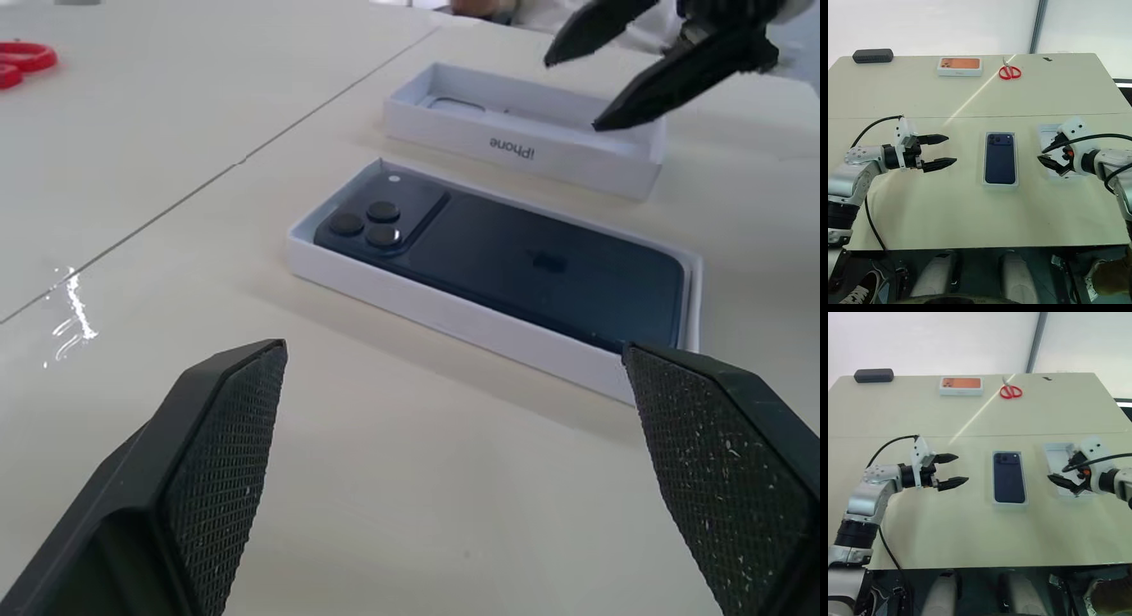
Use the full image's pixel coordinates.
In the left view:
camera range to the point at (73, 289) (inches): 8.6
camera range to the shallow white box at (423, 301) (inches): 8.0
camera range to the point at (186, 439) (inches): 2.5
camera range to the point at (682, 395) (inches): 3.2
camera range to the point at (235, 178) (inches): 11.5
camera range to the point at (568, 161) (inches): 12.0
